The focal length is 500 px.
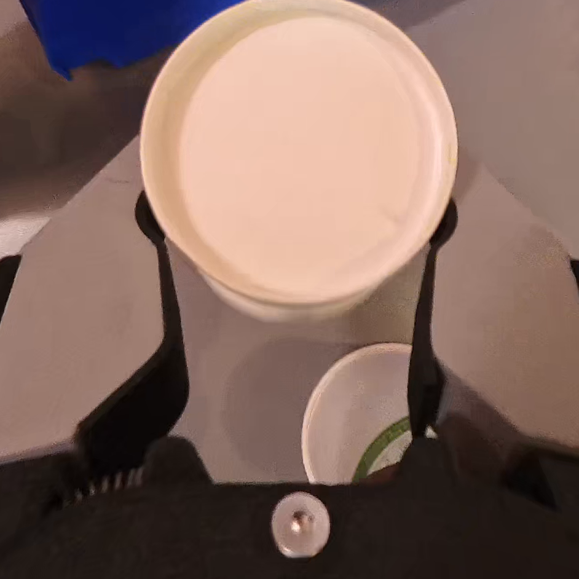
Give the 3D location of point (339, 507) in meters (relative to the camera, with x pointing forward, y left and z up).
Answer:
(0.057, -0.005, -0.021)

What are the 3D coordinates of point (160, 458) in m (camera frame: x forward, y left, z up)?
(0.064, 0.015, -0.018)

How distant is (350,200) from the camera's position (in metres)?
0.090

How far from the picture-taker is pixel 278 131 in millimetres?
90

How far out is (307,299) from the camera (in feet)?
0.295

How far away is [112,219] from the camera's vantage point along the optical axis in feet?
0.321

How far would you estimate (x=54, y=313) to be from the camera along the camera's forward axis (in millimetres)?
81

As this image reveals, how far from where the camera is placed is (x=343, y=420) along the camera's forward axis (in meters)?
0.259

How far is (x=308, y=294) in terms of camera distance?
0.294 ft

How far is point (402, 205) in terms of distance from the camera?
9.0 centimetres

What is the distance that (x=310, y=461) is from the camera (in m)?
0.257
